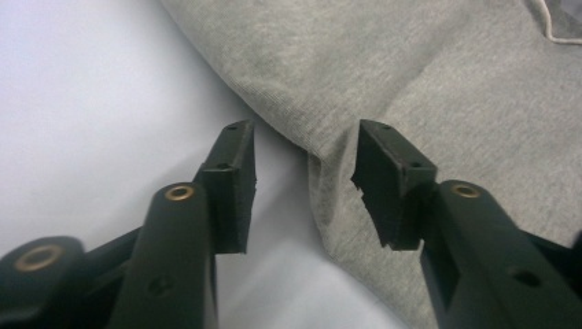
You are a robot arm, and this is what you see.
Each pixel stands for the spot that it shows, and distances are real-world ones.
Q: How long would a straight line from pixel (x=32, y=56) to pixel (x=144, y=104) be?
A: Estimated: 0.050 metres.
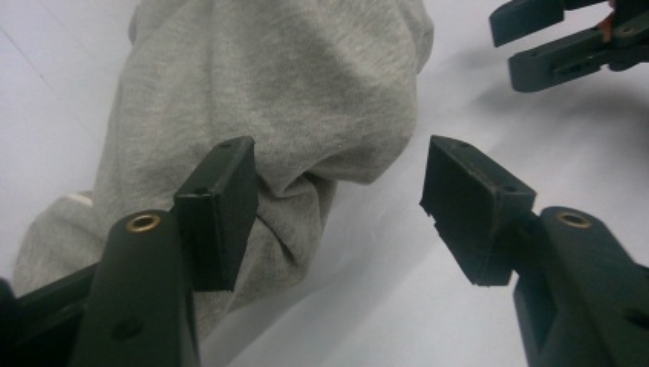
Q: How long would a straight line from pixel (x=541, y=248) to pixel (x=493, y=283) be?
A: Estimated: 0.019 metres.
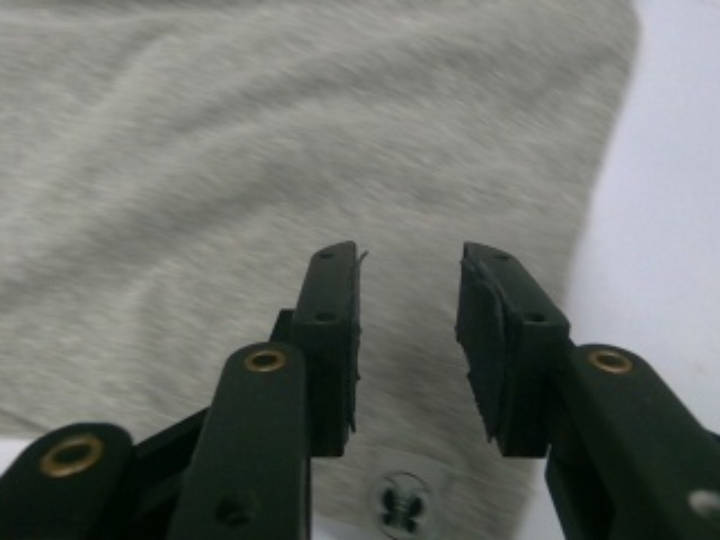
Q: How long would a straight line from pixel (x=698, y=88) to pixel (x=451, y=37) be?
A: Estimated: 0.104 metres.
